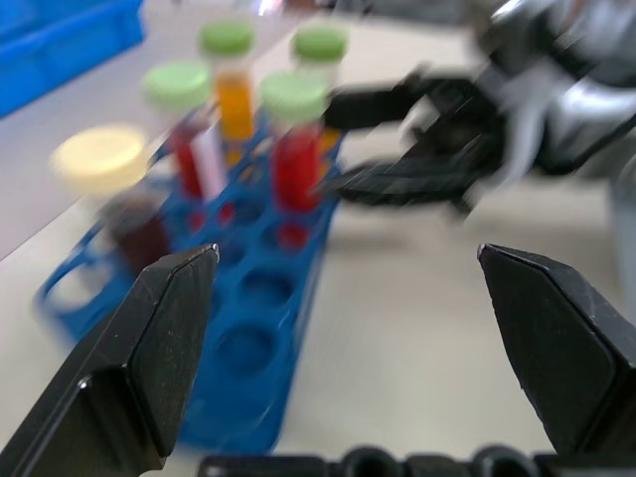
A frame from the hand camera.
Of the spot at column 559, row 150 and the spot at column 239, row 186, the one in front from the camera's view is the spot at column 559, row 150.
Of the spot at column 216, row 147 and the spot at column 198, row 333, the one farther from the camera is the spot at column 216, row 147.
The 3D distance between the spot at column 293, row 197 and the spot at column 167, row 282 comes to sixteen centimetres.
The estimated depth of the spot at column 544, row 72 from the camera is nineteen centimetres.
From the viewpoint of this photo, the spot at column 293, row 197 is twenty-three centimetres away.
